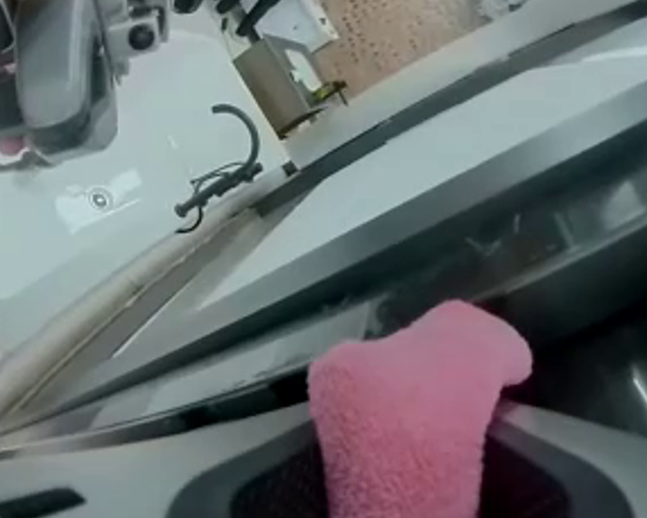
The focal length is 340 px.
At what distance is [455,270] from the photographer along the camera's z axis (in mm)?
145

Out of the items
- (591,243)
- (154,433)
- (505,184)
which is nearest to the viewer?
(591,243)

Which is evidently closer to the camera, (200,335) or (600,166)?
(600,166)

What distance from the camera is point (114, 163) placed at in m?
1.265

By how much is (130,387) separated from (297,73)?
71.54 inches

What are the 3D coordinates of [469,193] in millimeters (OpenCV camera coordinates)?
(74, -33, 161)

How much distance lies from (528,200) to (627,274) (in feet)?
0.195

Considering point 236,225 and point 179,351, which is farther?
point 236,225

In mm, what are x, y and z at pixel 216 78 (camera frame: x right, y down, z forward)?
(-514, -797, 1440)

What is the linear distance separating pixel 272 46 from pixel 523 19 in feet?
6.049

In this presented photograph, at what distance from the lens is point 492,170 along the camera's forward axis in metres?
0.165

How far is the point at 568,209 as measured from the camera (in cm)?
12.3

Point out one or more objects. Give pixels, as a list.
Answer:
- pink cloth [408,426]

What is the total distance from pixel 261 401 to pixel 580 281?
15.5 centimetres

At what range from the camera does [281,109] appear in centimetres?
169.8

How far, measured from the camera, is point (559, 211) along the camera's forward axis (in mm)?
125

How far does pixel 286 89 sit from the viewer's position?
5.369 feet

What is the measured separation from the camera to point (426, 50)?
3.117 meters
